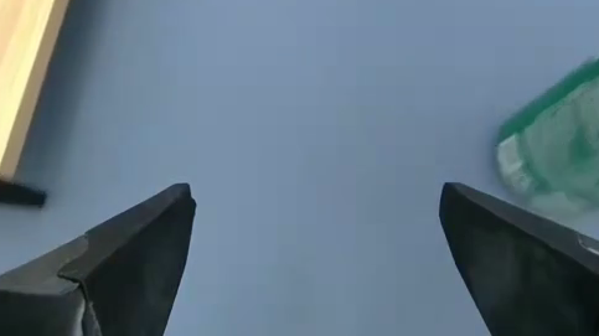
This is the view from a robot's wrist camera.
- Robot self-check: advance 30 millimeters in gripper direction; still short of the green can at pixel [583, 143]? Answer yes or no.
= Yes.
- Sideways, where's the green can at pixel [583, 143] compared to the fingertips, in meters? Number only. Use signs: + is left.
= -0.118
